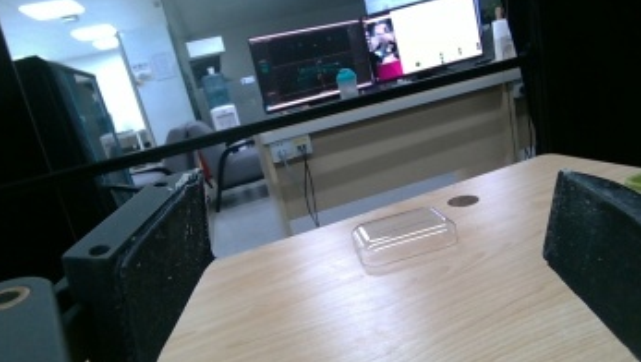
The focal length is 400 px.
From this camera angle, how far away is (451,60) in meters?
1.81

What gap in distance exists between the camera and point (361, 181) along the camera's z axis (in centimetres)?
159.4

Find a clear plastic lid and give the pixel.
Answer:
[405, 233]

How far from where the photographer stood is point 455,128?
63.40 inches

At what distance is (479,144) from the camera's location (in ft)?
5.39

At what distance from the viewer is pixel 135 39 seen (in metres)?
3.77

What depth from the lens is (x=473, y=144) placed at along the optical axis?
5.379 feet

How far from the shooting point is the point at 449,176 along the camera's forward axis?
1.66 m

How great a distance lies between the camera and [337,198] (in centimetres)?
159.2
